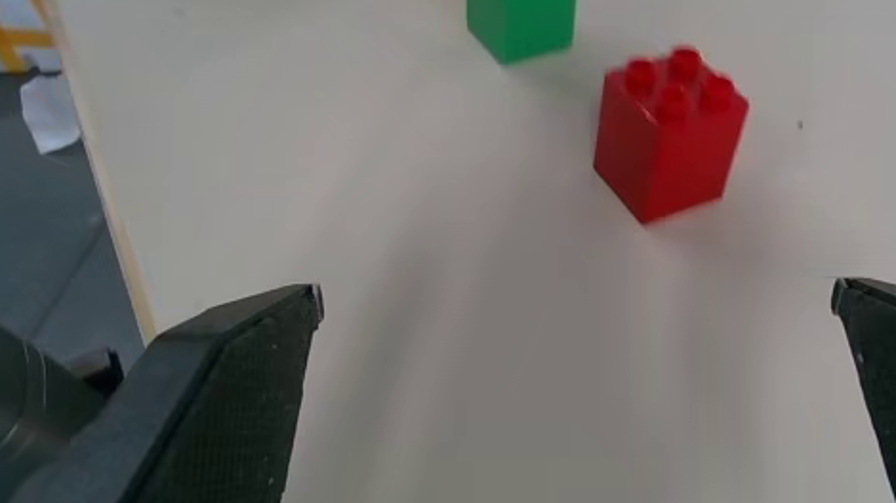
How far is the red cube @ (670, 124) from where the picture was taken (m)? 0.209
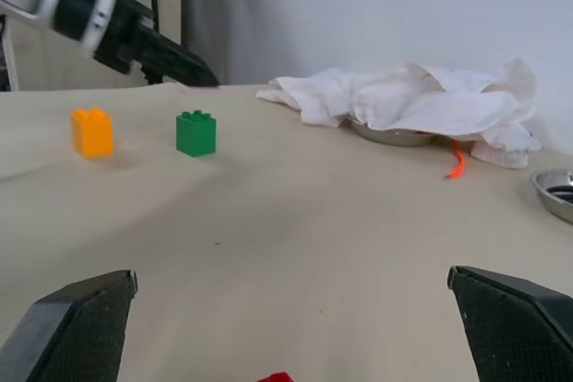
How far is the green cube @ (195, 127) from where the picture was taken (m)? 0.493
